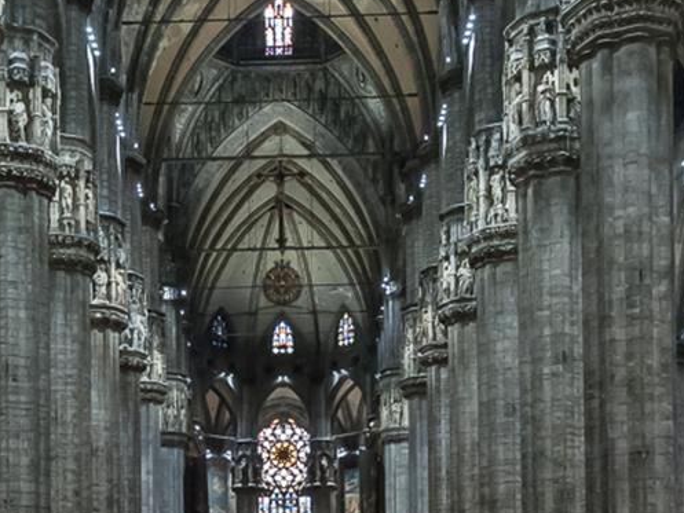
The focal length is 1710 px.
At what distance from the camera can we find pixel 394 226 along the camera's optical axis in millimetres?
77600

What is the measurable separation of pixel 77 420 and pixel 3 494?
321 inches

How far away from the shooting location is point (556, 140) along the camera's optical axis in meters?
35.7

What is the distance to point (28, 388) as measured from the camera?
35.5 meters

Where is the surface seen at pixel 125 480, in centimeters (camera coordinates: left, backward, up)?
(734, -5781, -763)

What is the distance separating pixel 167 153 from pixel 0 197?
37.9 meters

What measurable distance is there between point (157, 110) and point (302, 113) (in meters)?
13.8

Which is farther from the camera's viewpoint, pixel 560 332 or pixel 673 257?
pixel 560 332

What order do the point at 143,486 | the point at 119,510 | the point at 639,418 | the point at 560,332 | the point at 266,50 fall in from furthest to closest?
the point at 266,50, the point at 143,486, the point at 119,510, the point at 560,332, the point at 639,418

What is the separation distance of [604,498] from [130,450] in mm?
32587

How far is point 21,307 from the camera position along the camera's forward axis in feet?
116

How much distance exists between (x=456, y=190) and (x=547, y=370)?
761 inches

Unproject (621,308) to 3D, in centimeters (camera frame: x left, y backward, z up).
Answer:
(-468, -2903, -88)

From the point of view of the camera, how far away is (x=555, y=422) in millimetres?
35710

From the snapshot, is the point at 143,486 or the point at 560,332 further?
the point at 143,486

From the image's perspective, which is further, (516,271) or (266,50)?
(266,50)

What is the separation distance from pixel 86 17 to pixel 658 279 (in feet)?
76.4

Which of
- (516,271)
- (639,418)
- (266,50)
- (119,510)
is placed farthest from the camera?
(266,50)

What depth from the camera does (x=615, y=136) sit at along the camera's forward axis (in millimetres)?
29436

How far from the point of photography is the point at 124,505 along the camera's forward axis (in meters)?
56.8

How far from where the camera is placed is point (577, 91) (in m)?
35.8

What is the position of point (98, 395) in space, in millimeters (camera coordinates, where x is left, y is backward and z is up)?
(7297, -50943, -4169)

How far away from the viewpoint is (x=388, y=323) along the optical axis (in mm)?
79062
